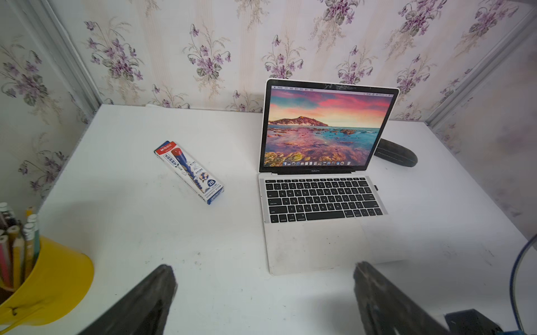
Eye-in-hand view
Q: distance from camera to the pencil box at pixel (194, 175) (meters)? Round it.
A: The depth is 0.43 m.
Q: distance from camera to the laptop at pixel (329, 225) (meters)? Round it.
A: The depth is 0.41 m.
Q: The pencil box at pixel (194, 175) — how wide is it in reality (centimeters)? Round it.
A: Probably around 5 cm.
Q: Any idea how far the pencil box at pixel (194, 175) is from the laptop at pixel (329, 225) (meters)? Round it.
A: ~0.32 m
